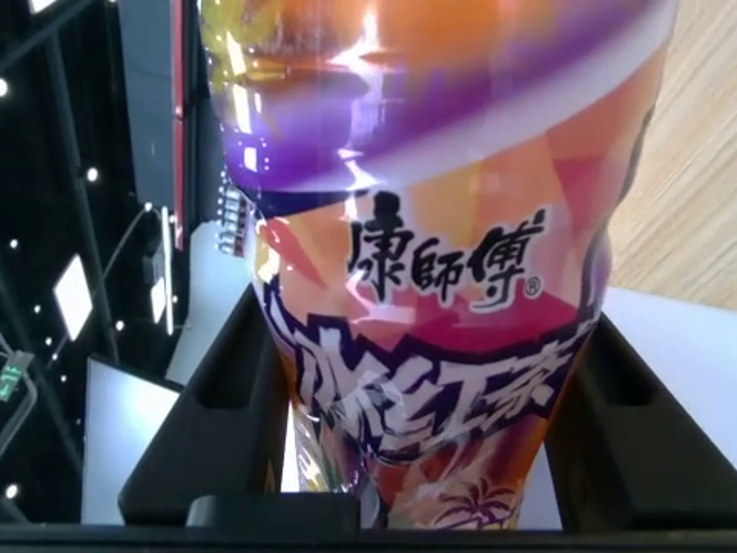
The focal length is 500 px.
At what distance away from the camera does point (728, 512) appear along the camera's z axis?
0.064 meters

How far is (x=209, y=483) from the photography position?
0.068m

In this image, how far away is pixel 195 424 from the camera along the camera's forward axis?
0.077 metres

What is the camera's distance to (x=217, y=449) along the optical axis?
73mm

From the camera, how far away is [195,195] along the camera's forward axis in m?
2.163

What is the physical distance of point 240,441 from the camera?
0.243 ft

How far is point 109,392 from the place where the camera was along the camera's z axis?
636 millimetres

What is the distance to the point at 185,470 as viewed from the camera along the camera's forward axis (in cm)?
7.0

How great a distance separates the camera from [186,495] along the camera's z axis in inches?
2.62
